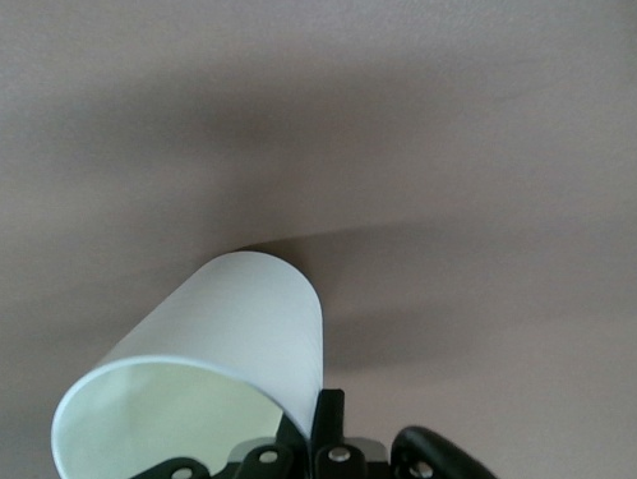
Q: closest to cam between pixel x=382, y=49 and pixel x=170, y=220?
A: Pixel x=382, y=49.
Q: Is pixel x=564, y=153 farther from the camera than pixel x=608, y=450, or is it the other way around?
A: Pixel x=608, y=450.
Q: How far off is pixel x=375, y=465 from whoever took this picture?
A: 12.0cm.
Q: How far into the scene is pixel x=232, y=399, counting from the camera?
A: 18.9cm.
Q: I'd like to know the distance between pixel x=608, y=450 and pixel x=232, y=399.
A: 17.3cm.
Q: Need depth of pixel x=104, y=148 from the camera.
A: 18.0cm.
Q: What's the straight distance from pixel x=564, y=153 over to pixel x=382, y=49?
A: 7.4cm.
